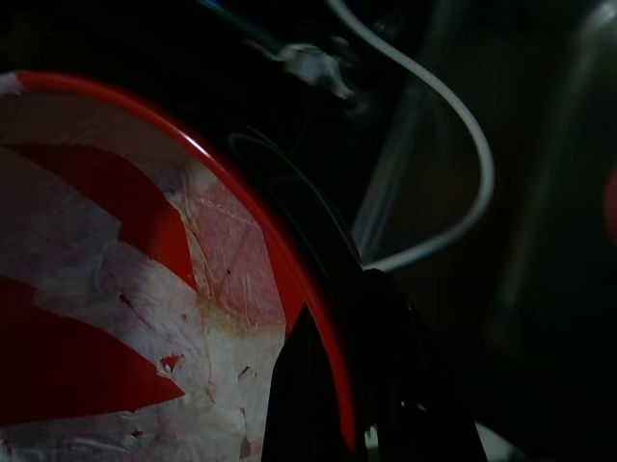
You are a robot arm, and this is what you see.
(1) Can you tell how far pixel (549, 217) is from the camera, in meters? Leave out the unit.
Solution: 0.413
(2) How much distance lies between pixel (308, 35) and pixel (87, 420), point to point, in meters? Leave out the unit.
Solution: 0.391
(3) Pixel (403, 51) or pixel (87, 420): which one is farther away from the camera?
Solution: pixel (403, 51)
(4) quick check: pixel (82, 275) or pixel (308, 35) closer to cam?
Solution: pixel (82, 275)
